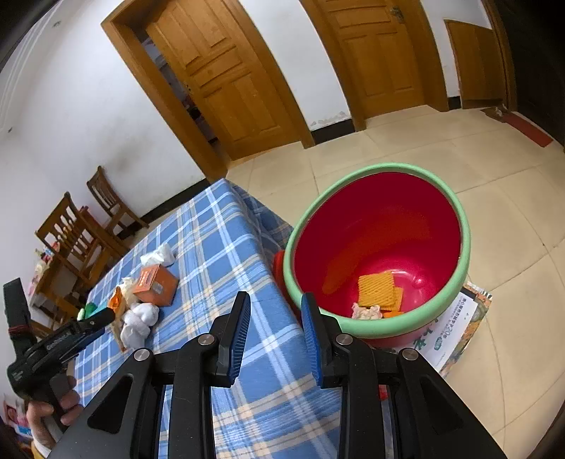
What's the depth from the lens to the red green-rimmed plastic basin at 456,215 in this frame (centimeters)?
Roughly 19.3 cm from the viewpoint.
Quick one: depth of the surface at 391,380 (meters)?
Depth: 0.062 m.
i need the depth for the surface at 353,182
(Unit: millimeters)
Estimated at 321 mm.
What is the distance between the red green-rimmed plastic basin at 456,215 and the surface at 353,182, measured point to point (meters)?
Approximately 0.170 m.
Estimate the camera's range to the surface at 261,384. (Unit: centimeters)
The surface at 261,384 sits about 15.4 cm away.
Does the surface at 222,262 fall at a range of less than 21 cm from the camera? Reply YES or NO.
NO
